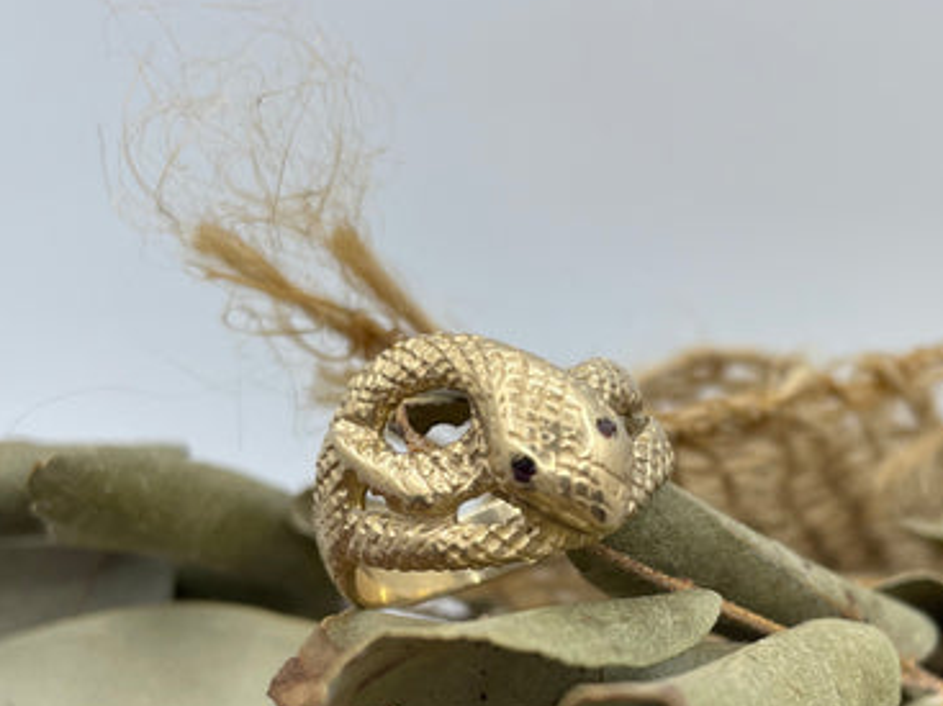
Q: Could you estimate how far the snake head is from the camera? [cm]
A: 10.9 centimetres.
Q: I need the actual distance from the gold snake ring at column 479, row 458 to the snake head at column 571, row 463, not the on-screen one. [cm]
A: It comes to 0.6 centimetres.
